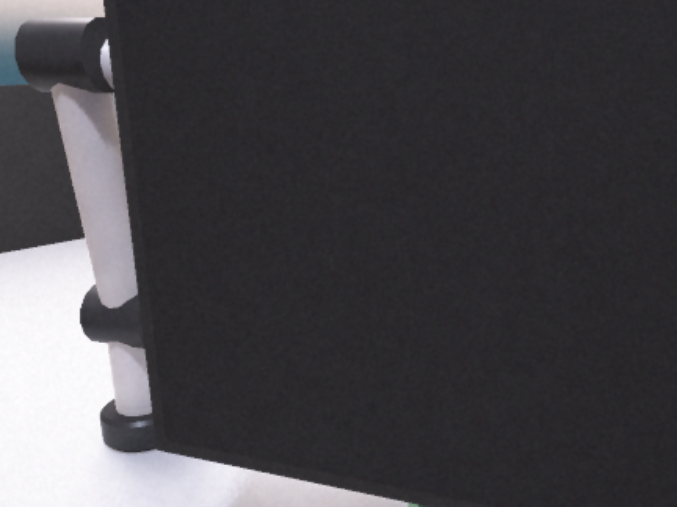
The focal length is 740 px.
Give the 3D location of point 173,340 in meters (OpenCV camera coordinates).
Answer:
(-0.107, 0.057, 0.487)

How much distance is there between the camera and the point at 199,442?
1.642ft

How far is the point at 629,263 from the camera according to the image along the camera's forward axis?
35.6cm

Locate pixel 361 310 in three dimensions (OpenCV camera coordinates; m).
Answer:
(0.013, 0.033, 0.424)

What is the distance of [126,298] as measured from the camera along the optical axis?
74.8cm

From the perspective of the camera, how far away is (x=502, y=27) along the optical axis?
35.4 centimetres

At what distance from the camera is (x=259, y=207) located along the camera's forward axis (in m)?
0.435

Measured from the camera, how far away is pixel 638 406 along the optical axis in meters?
0.371

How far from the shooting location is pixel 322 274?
1.407 feet

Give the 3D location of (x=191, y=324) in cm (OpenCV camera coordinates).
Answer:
(-9.3, 4.6, 47.7)

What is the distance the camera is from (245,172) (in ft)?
1.420

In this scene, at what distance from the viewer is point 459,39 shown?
0.364m
